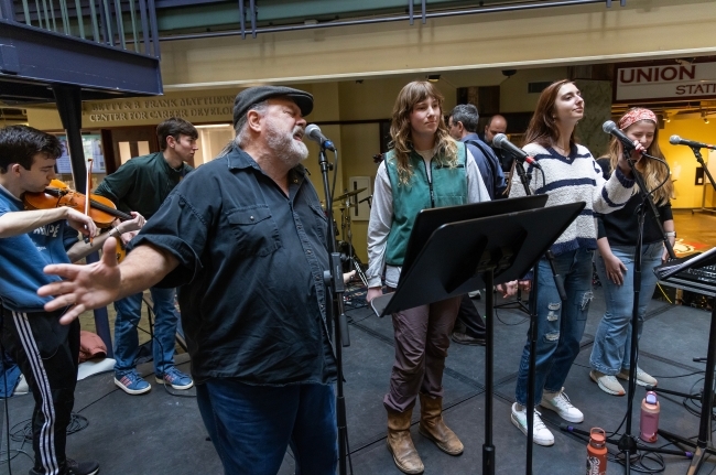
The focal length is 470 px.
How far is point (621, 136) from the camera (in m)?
1.99
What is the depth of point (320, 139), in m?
1.61
